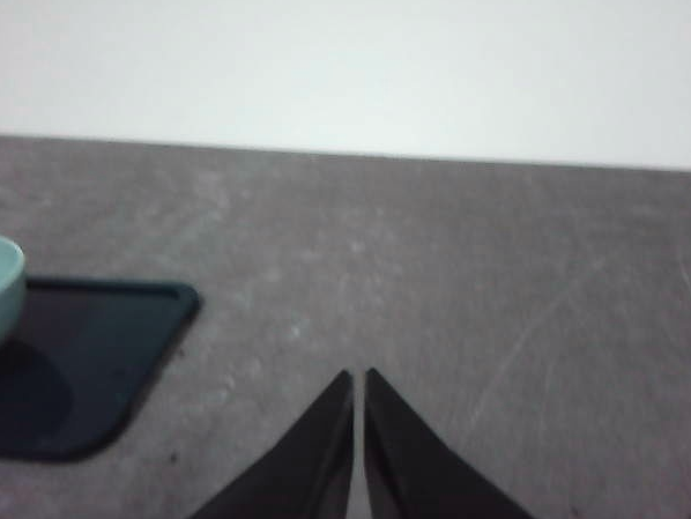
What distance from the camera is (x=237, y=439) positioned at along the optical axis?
275 millimetres

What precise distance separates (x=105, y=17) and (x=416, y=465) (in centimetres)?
72.7

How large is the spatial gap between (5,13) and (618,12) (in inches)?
29.12

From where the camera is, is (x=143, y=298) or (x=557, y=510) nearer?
(x=557, y=510)

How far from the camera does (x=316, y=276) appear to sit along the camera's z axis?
41.9 cm

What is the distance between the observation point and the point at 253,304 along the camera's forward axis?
385 millimetres

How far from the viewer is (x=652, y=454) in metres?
0.267

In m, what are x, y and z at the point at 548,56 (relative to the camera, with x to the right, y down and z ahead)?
(0.238, -0.239, 0.612)

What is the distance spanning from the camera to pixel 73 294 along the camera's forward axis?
0.391 m

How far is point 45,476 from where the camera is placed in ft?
0.832

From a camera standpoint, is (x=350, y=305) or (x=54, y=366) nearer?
(x=54, y=366)

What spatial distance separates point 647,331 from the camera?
35.9cm

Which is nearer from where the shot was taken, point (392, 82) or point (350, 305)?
point (350, 305)

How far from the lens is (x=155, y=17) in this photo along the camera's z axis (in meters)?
0.644

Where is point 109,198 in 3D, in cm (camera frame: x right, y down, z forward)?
(-24.8, -6.4, 55.4)

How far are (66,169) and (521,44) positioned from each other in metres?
0.557

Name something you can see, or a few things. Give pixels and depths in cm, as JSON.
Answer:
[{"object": "black tray", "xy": [82, 356], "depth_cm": 32.8}]

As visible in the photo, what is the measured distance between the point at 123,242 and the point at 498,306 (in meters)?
0.325
